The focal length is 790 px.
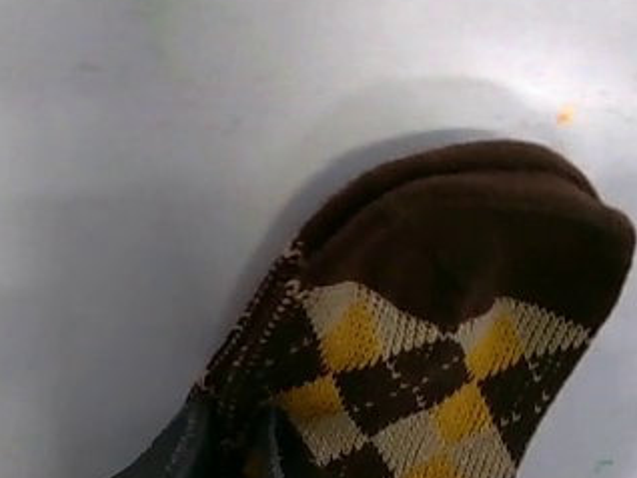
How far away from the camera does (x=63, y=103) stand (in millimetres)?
118

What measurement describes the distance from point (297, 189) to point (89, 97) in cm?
4.1

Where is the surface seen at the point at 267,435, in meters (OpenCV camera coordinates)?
(-0.008, 0.032, 0.124)

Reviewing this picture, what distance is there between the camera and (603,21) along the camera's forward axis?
165 mm

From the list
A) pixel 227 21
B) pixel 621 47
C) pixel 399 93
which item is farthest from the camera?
pixel 621 47

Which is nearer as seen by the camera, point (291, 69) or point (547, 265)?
point (291, 69)

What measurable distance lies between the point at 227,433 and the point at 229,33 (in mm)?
70

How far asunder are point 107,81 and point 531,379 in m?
0.106

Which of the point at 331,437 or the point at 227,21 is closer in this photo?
the point at 227,21

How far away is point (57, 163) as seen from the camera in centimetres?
12.0

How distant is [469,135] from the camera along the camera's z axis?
6.22 inches

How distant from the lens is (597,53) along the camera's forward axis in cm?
16.7

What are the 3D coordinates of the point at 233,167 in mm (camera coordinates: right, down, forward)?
(-15, -12, 135)

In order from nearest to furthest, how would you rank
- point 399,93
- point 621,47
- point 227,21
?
point 227,21 → point 399,93 → point 621,47

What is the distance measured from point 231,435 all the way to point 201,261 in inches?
1.30

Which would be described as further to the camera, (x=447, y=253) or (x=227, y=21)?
(x=447, y=253)

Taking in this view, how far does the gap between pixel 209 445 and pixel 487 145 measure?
78 millimetres

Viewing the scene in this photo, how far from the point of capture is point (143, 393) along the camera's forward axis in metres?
0.141

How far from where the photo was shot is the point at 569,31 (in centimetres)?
16.1

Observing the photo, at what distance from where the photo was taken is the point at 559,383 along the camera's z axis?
6.76 inches

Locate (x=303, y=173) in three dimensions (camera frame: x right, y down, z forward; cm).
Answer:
(-0.3, -1.1, 14.2)

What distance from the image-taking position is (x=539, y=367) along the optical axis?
0.168m

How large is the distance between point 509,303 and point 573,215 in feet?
0.069
